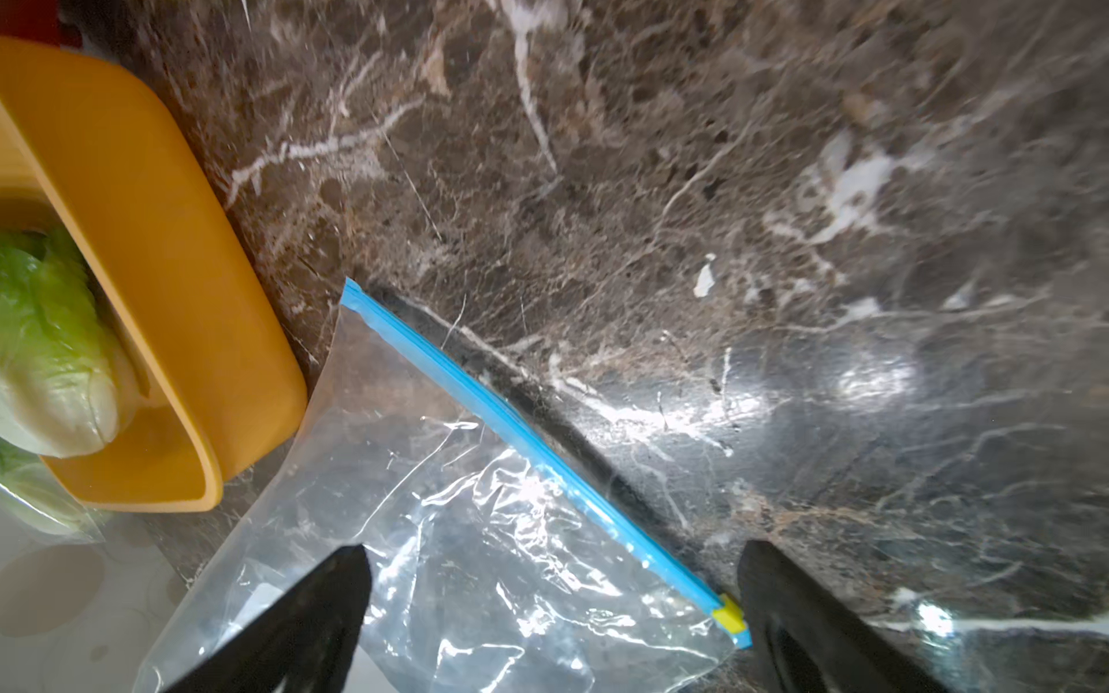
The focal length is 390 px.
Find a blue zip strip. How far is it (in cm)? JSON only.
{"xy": [402, 338], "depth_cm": 20.1}
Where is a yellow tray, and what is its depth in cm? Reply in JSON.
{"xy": [98, 164], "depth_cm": 18.0}
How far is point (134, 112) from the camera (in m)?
0.199
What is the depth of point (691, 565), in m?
0.187
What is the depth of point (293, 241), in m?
0.222
